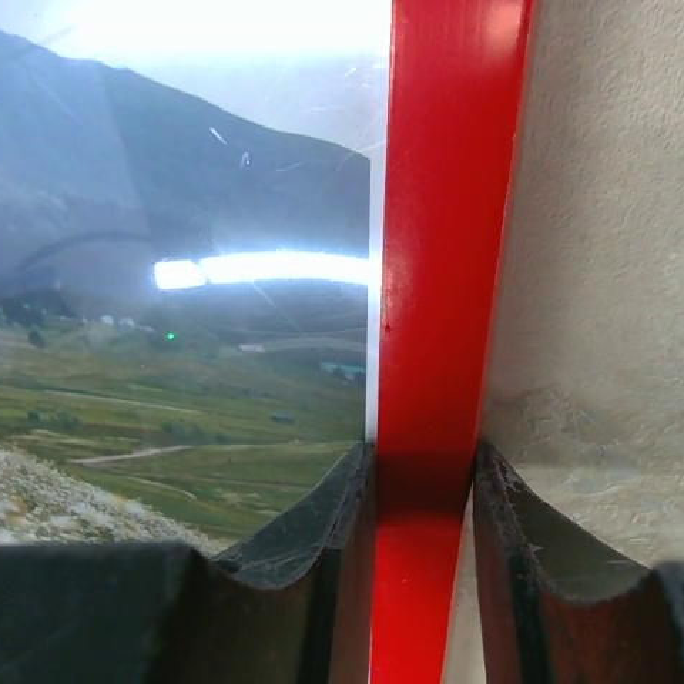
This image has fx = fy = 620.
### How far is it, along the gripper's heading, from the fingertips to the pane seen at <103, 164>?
0.037 m

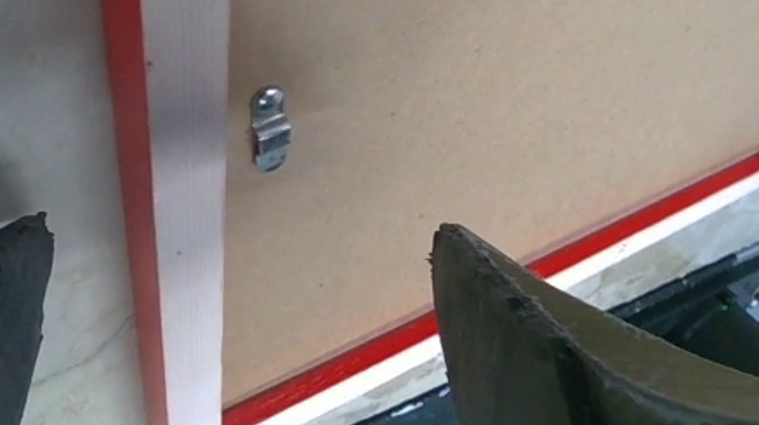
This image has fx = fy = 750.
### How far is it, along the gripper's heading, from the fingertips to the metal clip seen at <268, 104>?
0.032 m

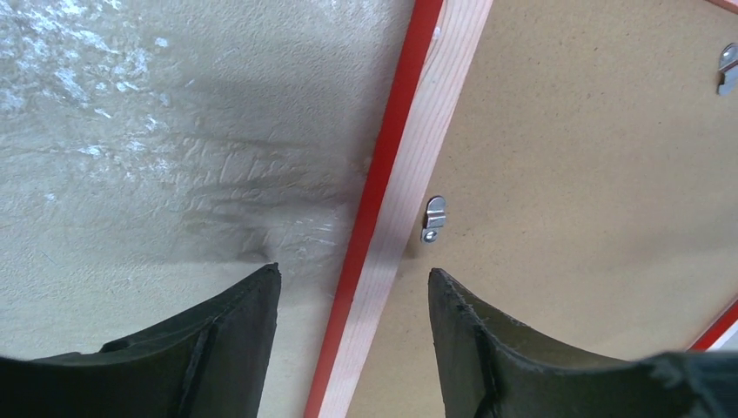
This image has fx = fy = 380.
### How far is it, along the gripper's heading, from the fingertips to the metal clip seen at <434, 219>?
0.019 m

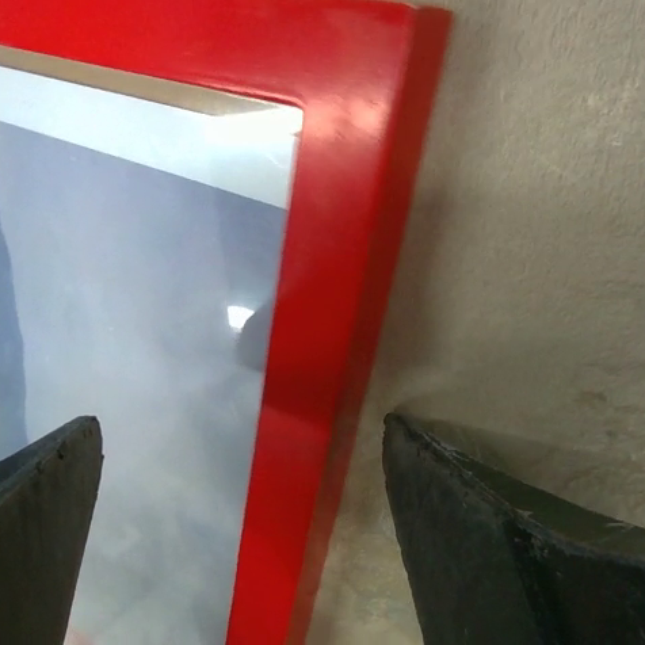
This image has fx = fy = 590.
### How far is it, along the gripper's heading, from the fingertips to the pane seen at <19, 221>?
0.092 m

